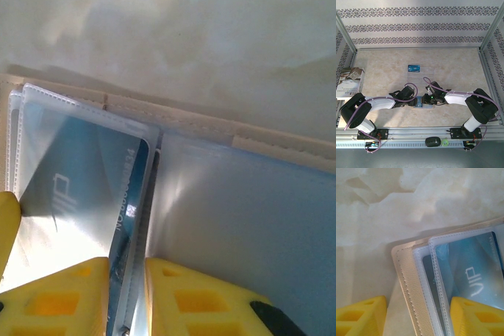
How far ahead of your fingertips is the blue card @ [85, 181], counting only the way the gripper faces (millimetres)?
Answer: 19
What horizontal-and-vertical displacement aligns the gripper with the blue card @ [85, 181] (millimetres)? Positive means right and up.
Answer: -15, 23
